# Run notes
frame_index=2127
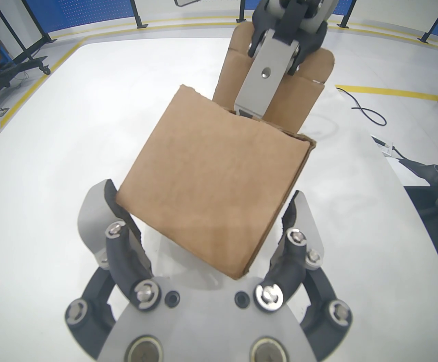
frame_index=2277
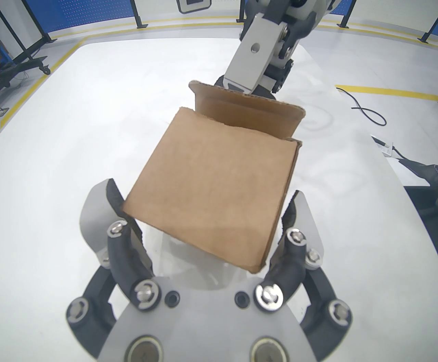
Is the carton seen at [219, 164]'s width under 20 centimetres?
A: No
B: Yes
B
